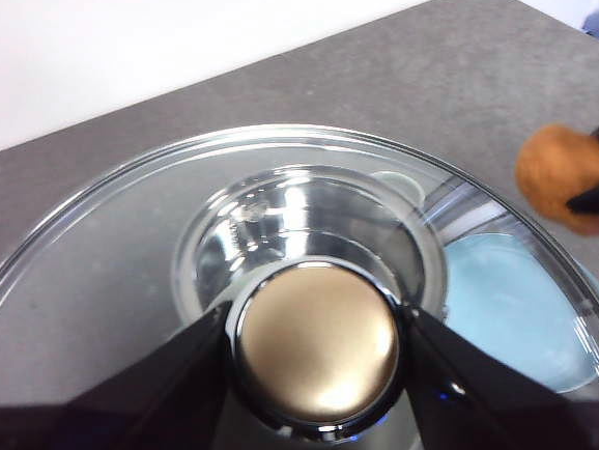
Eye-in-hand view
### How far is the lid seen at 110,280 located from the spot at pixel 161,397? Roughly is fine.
about 52 cm

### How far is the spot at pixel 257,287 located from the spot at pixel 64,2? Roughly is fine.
about 67 cm

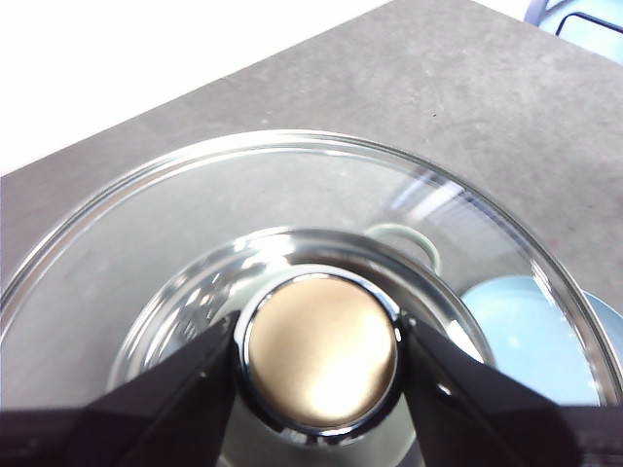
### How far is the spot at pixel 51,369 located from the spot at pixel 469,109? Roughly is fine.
about 64 cm

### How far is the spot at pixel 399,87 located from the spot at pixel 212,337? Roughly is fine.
about 69 cm

